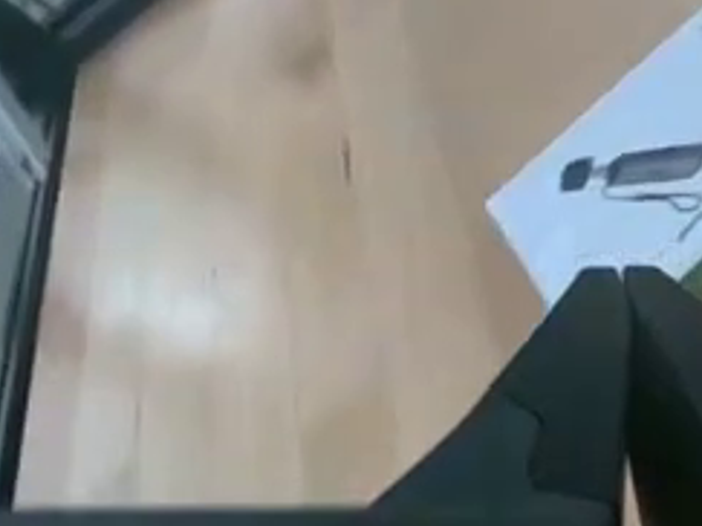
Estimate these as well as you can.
Looking at this photo, what's the depth of pixel x=229, y=229 (millimeters)? 490 millimetres
Let me check the distance from pixel x=252, y=47 to pixel x=267, y=371. (Unit: millimeters) 232 millimetres
whats closer to the camera pixel x=267, y=371 or pixel x=203, y=273 pixel x=267, y=371
Estimate the camera's range to pixel x=527, y=449. (Unit: millimeters) 66 millimetres
